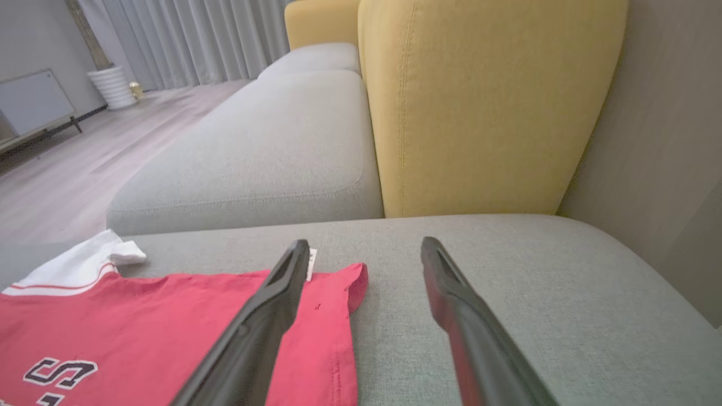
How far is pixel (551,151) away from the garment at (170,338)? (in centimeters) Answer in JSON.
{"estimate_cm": 51.3}
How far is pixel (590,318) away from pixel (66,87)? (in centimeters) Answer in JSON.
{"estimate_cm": 378.5}
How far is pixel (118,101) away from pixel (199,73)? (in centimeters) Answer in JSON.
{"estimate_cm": 93.7}
